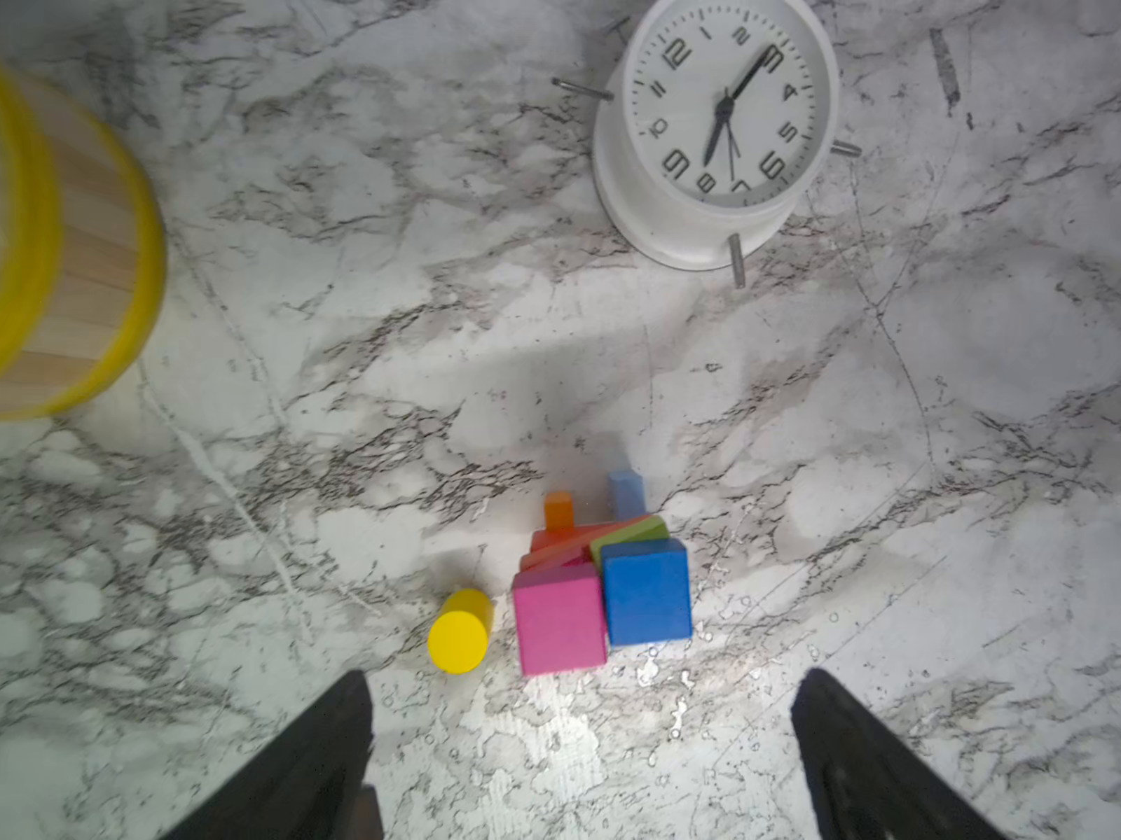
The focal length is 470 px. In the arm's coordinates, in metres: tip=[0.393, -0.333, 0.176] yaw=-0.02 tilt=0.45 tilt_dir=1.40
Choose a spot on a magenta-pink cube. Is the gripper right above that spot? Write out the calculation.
Magenta-pink cube: pixel (557, 596)
Going straight down, the gripper lands at: (560, 586)
Error right in the image ≈ -0.001 m
Error up in the image ≈ -0.003 m
Image right, in the arm's axes = (cos(yaw), sin(yaw)) = (cos(-0.02), sin(-0.02)) = (1.000, -0.020)
Image up, in the arm's axes = (-sin(yaw), cos(yaw)) = (0.020, 1.000)
Move = error right * image right + error up * image up = -0.001 * (1.000, -0.020) + (-0.003) * (0.020, 1.000) = (-0.001, -0.003) m
Target = tip + move = (0.393, -0.333) + (-0.001, -0.003) = (0.392, -0.336) m
Distance to move = sqrt((-0.001)^2 + (-0.003)^2) = 0.003 m
Lined up (within 0.02 m)? 0.003 < 0.02, so yes
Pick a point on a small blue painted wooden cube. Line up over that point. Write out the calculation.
Small blue painted wooden cube: pixel (646, 570)
Going straight down, the gripper lands at: (560, 586)
Error right in the image ≈ 0.030 m
Error up in the image ≈ 0.005 m
Image right, in the arm's axes = (cos(yaw), sin(yaw)) = (cos(-0.02), sin(-0.02)) = (1.000, -0.020)
Image up, in the arm's axes = (-sin(yaw), cos(yaw)) = (0.020, 1.000)
Move = error right * image right + error up * image up = 0.030 * (1.000, -0.020) + 0.005 * (0.020, 1.000) = (0.030, 0.004) m
Target = tip + move = (0.393, -0.333) + (0.030, 0.004) = (0.423, -0.329) m
Distance to move = sqrt(0.030^2 + 0.004^2) = 0.030 m
Lined up already (within 0.02 m)? 0.030 >= 0.02, so no
